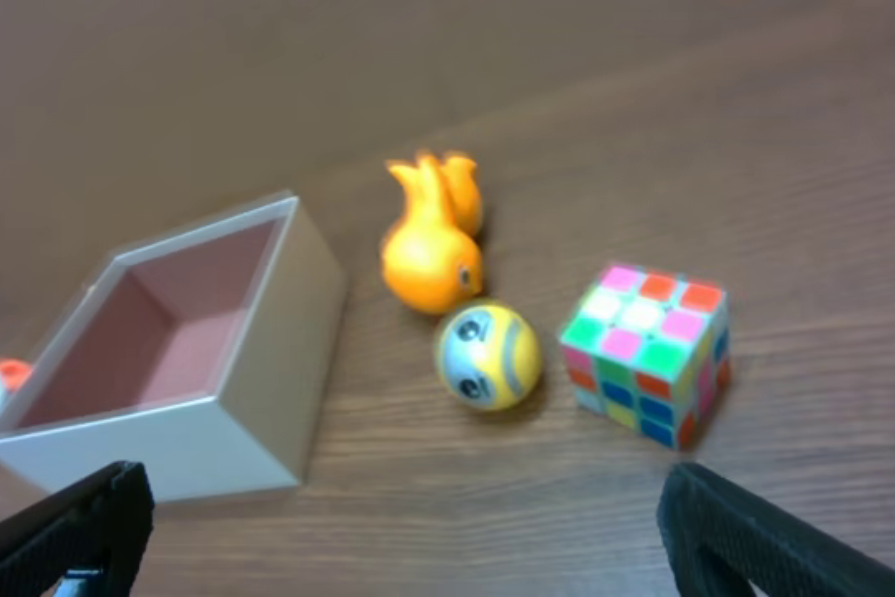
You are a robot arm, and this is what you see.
Operator: State whether the yellow ball appears left or right of the gripper. Reply in plain English.
Robot: Right, that's it.
Operator: What lateral correction lines the TCP up with the multicoloured cube? Reply in plain English.
Robot: Best guess: 110 mm to the right.
Operator: Determine whether the orange toy at 430,251 is within 500 mm of the end-effector fingertips. (yes/no)
Robot: yes
Operator: Moving forward 90 mm along where it's aimed, does the hand stay short of the multicoloured cube? (yes/no)
Robot: yes
Operator: If the hand keeps moving straight where it points, how far until the fingertips are level with the yellow ball? Reply in plain English.
Robot: 167 mm ahead.
